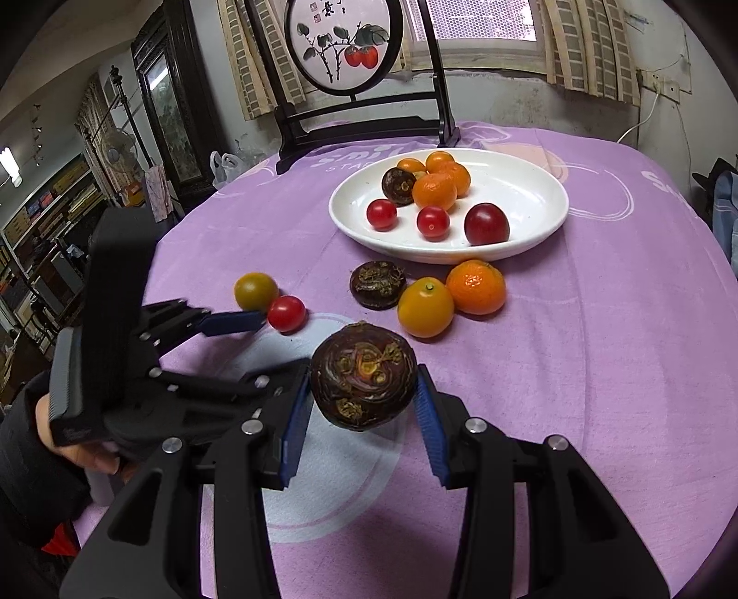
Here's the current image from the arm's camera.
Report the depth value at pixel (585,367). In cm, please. 13.8 cm.
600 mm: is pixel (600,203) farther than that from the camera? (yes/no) No.
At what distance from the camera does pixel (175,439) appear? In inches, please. 2.5 in.
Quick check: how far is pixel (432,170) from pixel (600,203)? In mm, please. 219 mm.
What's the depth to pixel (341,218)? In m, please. 0.276 m.
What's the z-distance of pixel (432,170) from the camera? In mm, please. 327 mm.
